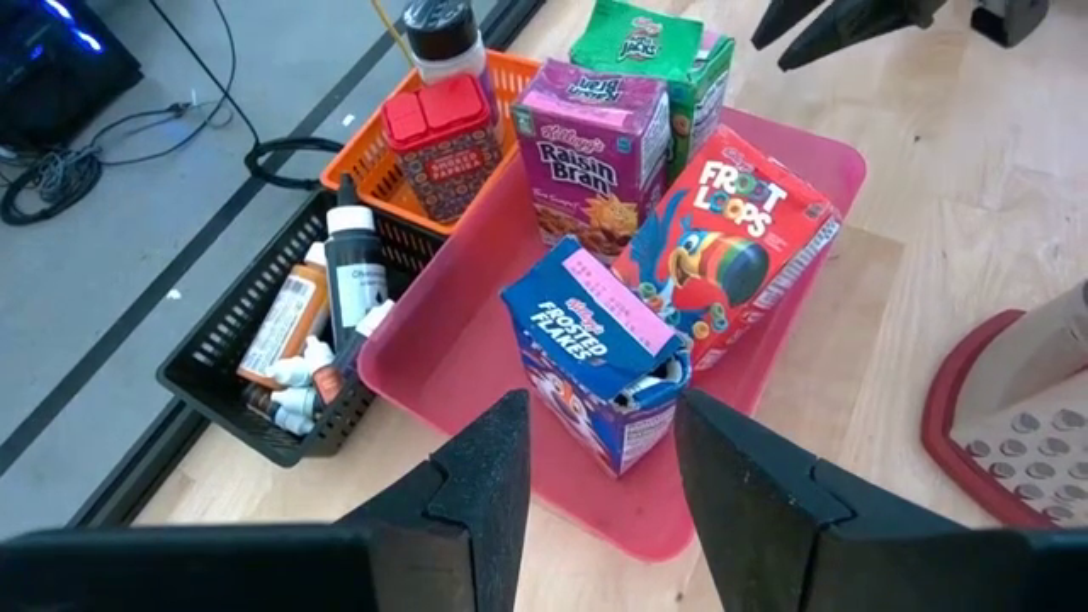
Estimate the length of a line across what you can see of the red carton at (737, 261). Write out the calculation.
Physical span ~ 7.9 cm
Opposite edges: (668, 192), (777, 301)
Span in the image = sqrt((777 - 668)**2 + (301 - 192)**2) = 154 px
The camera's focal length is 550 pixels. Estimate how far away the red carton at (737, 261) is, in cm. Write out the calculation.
Depth = focal length * physical span / span in the image = 550 * 7.9 / 154 = 28.2 cm
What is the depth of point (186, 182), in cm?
165.3
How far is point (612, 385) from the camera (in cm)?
20.7
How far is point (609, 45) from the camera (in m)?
0.293
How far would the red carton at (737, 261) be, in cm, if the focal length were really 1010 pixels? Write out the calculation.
Depth = focal length * physical span / span in the image = 1010 * 7.9 / 154 = 51.8 cm
